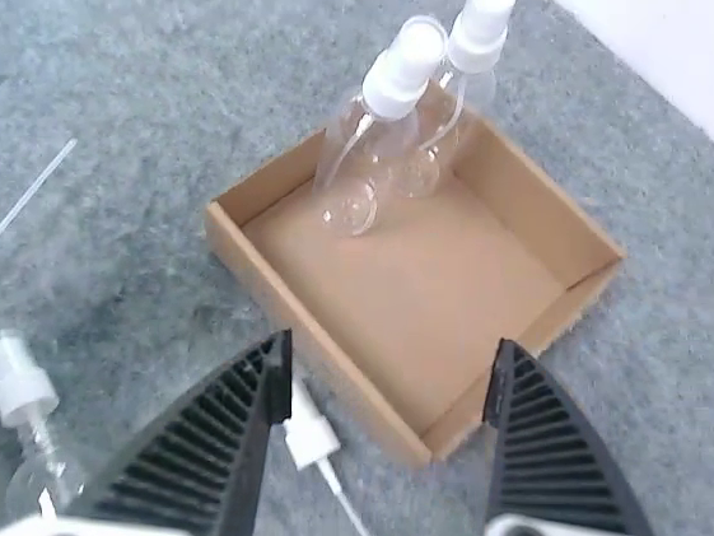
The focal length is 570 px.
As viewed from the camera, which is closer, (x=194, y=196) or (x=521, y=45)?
(x=194, y=196)

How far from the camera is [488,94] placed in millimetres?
297

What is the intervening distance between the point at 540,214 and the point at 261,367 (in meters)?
0.244

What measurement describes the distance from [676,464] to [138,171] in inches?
13.44

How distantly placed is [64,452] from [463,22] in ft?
0.863

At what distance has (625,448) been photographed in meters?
0.317

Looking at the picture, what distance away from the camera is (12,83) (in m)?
0.332

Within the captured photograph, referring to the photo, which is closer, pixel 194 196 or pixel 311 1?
pixel 194 196

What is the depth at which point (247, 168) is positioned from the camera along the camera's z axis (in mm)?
339

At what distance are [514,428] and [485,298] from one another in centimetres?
23.5

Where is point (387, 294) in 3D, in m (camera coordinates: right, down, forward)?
(0.017, 0.015, 0.321)

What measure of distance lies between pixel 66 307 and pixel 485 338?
221 mm

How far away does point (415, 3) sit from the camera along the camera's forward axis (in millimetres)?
424

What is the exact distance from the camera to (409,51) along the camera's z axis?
0.736 ft

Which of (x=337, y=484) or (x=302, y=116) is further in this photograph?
(x=302, y=116)

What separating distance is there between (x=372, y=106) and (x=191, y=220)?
12.6cm

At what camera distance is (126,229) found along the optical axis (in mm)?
310

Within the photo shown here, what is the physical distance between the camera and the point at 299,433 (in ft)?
0.916

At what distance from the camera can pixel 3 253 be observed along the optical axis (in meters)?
0.294

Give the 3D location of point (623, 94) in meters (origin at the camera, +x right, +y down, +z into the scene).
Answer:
(0.196, -0.128, 0.425)

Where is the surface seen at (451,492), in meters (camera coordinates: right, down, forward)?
(0.047, 0.113, 0.292)
